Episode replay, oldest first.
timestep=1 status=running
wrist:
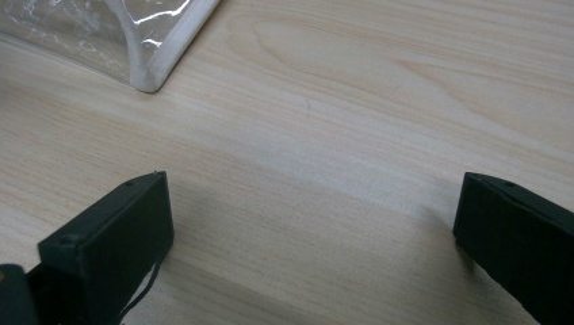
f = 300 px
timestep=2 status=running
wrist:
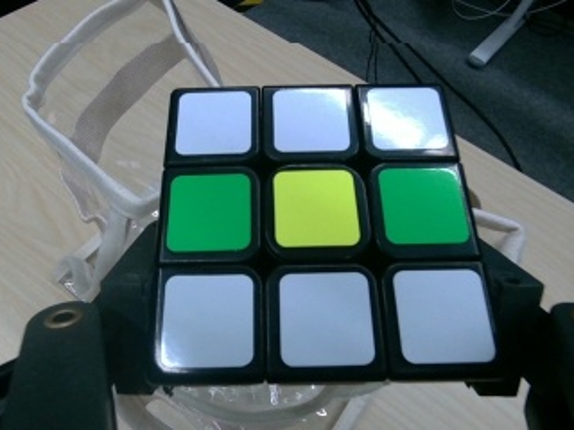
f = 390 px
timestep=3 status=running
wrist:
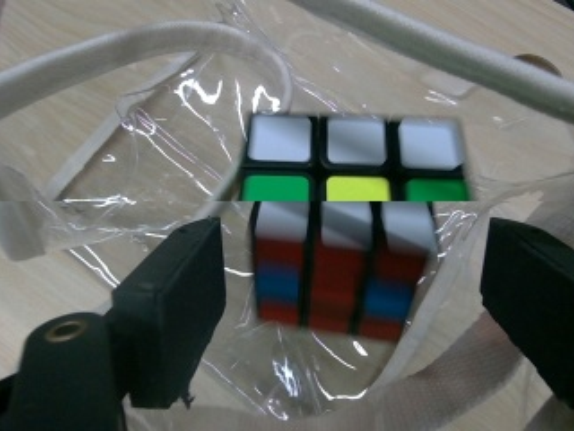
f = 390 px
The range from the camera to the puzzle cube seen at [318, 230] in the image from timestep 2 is 7 cm.
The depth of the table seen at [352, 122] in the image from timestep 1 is 12 cm.
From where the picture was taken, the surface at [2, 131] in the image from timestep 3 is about 29 cm away.
